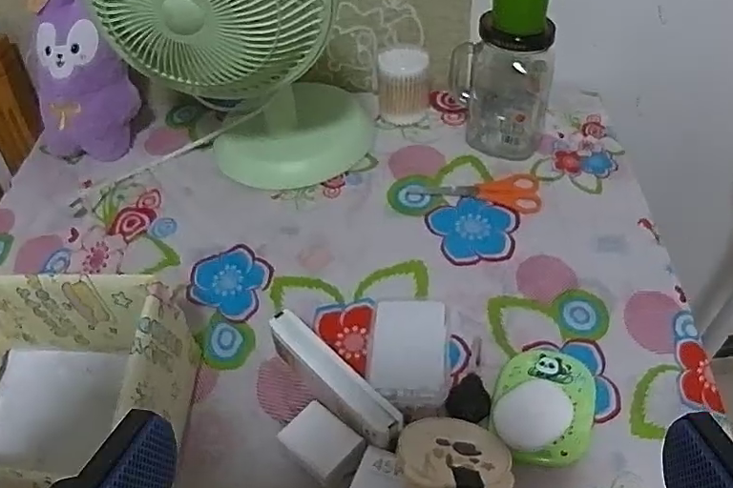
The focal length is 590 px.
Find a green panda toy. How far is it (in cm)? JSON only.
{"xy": [547, 395], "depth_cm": 38.7}
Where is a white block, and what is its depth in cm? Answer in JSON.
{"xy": [314, 437], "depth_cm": 36.8}
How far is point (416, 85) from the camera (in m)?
0.60
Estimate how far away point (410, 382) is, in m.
0.39
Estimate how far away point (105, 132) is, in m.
0.58
